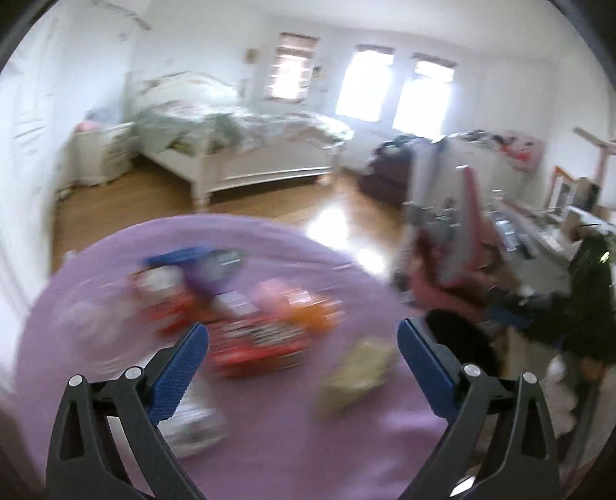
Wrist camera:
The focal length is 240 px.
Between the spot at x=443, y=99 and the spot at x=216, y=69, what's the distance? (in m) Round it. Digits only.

3.4

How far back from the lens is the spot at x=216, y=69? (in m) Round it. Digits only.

2.6

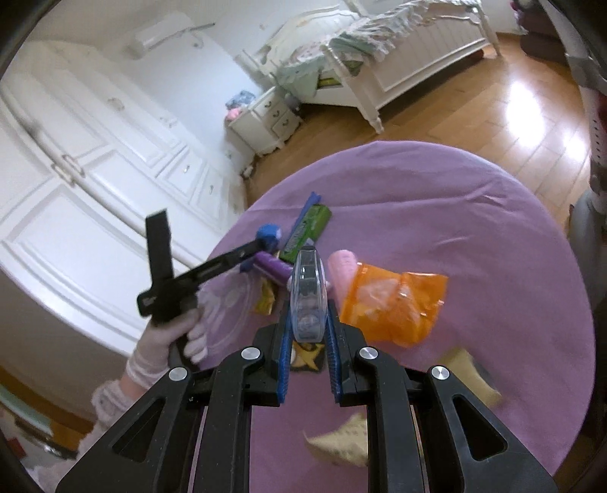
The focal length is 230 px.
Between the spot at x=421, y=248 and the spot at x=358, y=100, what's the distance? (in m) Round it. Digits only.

1.4

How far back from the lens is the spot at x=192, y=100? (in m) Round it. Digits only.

2.0

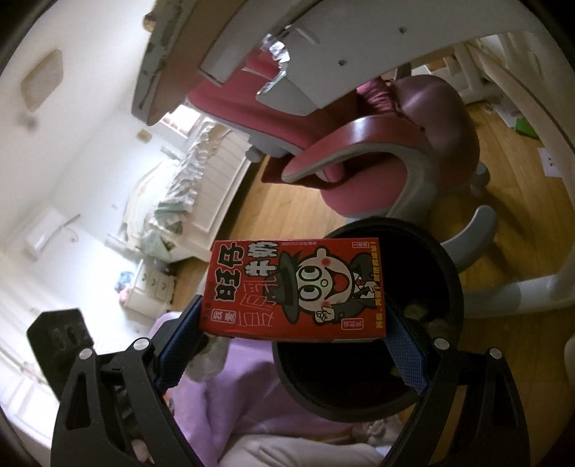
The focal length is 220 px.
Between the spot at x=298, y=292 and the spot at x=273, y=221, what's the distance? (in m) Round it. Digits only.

1.4

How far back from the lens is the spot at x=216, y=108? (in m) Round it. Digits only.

0.3

